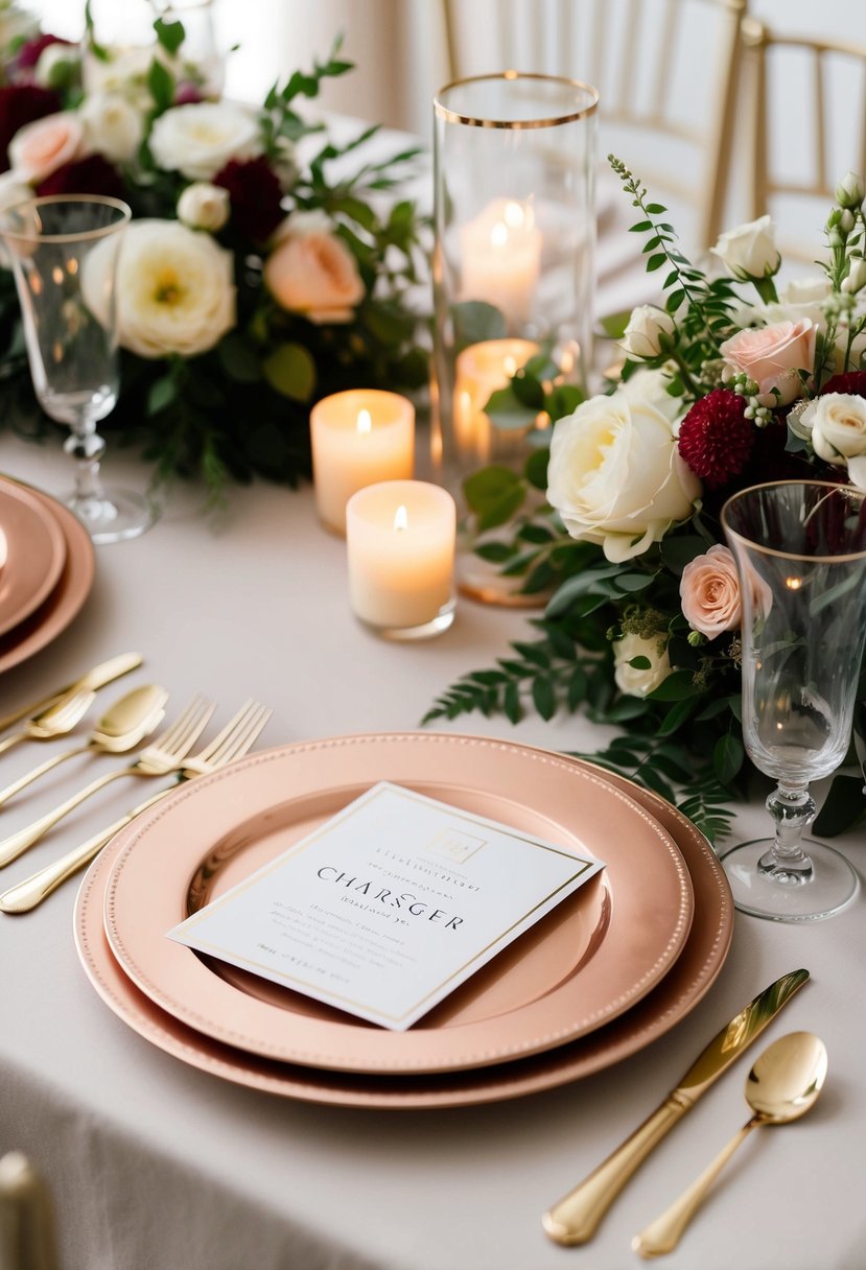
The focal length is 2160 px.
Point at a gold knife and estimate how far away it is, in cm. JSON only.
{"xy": [673, 1107], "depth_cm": 100.4}
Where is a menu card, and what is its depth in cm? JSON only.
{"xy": [387, 903], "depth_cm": 110.6}
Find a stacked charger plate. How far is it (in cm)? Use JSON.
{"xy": [482, 1022], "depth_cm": 102.2}
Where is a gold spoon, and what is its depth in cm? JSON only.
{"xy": [769, 1104], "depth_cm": 101.0}
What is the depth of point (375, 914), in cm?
109.8
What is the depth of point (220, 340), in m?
1.607
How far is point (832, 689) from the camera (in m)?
1.097
